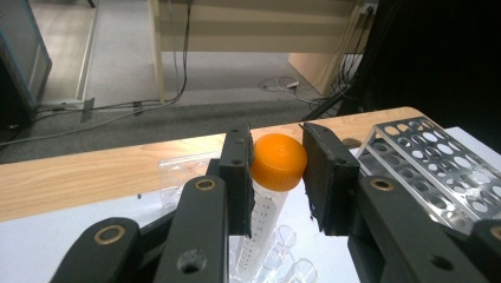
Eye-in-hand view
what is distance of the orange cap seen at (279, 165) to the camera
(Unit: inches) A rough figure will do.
4in.

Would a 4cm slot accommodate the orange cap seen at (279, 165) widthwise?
Yes

